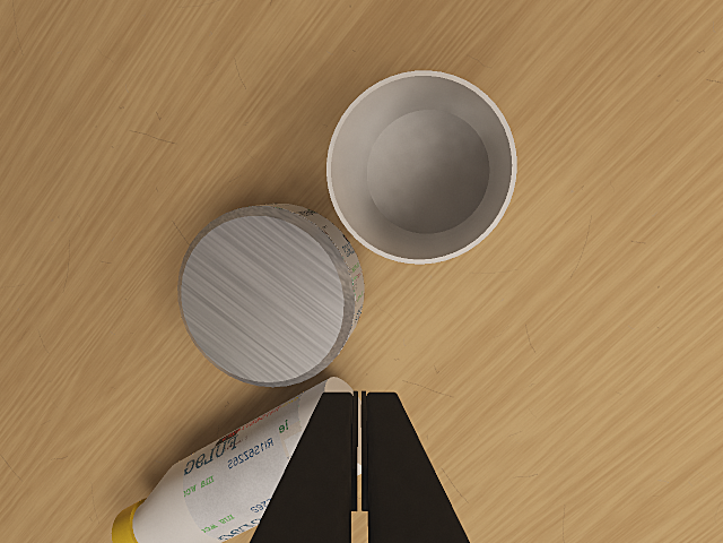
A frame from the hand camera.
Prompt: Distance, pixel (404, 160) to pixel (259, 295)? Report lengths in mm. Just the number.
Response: 92

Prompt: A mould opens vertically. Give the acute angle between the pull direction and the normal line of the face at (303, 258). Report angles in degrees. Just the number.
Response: 0

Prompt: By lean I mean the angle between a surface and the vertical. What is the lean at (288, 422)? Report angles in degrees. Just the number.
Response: 38

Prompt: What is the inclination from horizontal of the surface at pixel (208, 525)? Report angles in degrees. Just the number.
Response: 13

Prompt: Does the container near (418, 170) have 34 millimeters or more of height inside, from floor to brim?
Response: yes

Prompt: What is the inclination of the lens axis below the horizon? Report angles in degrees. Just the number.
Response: 76

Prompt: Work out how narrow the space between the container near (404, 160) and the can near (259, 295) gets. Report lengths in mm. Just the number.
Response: 18

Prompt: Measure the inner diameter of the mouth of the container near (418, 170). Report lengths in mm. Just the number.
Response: 61

